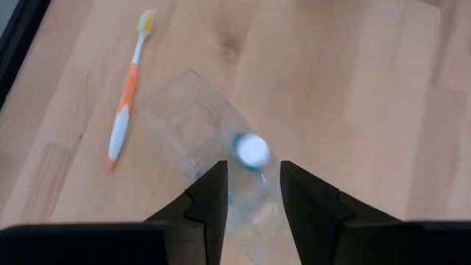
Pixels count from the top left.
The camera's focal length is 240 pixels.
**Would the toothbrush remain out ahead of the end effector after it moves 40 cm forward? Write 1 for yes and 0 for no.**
0

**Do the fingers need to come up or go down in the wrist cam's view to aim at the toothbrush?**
up

